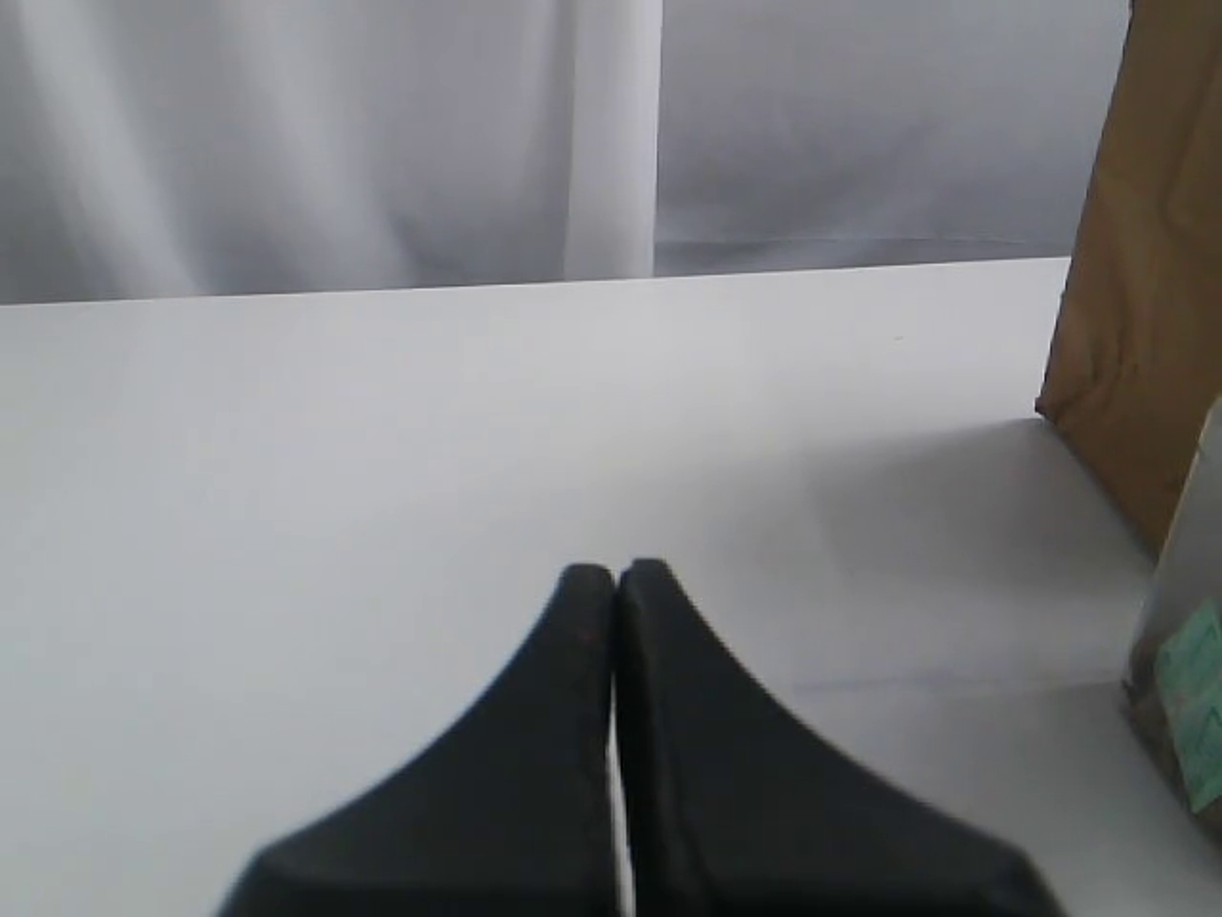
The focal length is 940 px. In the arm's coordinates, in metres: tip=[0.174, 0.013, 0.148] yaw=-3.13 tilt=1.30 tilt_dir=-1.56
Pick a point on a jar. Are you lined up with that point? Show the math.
Jar: pixel (1188, 669)
Where the gripper would land, going straight down: below the image
Gap right in the image ≈ 0.172 m
Gap up in the image ≈ 0.107 m
Image right, in the arm's axes = (cos(yaw), sin(yaw)) = (cos(-3.13), sin(-3.13)) = (-1.000, -0.012)
Image up, in the arm's axes = (-sin(yaw), cos(yaw)) = (0.012, -1.000)
Move = gap right × image right + gap up × image up = 0.172 × (-1.000, -0.012) + 0.107 × (0.012, -1.000) = (-0.171, -0.109) m
Goal = tip + move = (0.174, 0.013) + (-0.171, -0.109) = (0.003, -0.096) m
Length of the move = √((-0.171)² + (-0.109)²) = 0.203 m
Lined up (within 0.02 m)? 0.203 ≥ 0.02, so no
